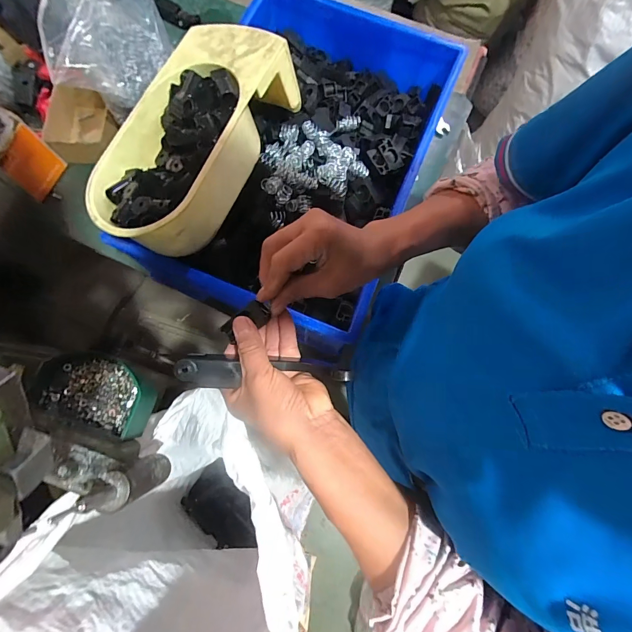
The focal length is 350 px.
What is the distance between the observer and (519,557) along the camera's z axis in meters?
0.178

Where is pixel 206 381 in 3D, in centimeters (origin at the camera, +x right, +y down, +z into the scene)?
(-9.5, 5.7, 30.2)

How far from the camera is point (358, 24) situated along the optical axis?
550mm

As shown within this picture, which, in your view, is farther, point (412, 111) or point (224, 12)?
point (224, 12)

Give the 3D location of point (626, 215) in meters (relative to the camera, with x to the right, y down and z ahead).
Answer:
(0.139, -0.045, 0.155)

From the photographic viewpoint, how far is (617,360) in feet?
0.469

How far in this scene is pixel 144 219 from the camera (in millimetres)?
361

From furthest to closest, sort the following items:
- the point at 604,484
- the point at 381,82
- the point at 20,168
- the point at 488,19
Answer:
1. the point at 488,19
2. the point at 381,82
3. the point at 20,168
4. the point at 604,484

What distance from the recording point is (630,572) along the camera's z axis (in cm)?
14.1

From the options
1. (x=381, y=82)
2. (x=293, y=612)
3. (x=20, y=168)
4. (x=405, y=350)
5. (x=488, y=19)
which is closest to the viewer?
(x=405, y=350)

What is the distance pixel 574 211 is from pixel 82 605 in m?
0.644

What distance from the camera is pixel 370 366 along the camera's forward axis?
0.393m

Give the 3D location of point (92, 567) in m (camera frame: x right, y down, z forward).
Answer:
(-0.311, 0.351, 0.480)

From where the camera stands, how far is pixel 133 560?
1.776 feet

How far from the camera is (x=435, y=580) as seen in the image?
23.0 centimetres

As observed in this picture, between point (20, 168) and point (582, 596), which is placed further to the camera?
point (20, 168)

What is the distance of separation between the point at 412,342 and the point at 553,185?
167mm

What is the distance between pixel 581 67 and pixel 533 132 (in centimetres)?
101.9

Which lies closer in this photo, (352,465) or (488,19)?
(352,465)

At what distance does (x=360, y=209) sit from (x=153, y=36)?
386 millimetres

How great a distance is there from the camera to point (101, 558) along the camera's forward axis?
509 millimetres

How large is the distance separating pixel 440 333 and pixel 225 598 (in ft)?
2.017

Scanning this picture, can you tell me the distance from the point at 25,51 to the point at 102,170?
1.301 feet
